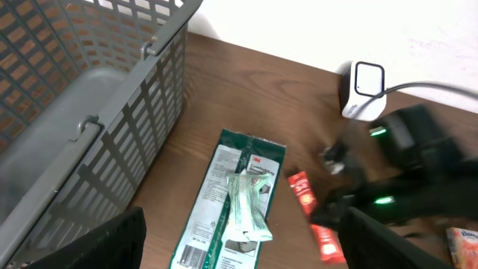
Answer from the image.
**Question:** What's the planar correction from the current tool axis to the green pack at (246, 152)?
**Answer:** 1.2 centimeters right, then 18.0 centimeters down

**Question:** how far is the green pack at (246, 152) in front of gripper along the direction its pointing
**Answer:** 36.0 centimeters

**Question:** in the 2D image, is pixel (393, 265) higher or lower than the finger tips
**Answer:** lower

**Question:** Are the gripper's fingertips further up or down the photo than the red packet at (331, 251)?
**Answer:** up

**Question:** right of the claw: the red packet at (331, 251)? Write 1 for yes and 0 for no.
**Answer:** 1

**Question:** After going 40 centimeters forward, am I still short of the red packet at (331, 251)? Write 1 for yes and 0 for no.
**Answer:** 0

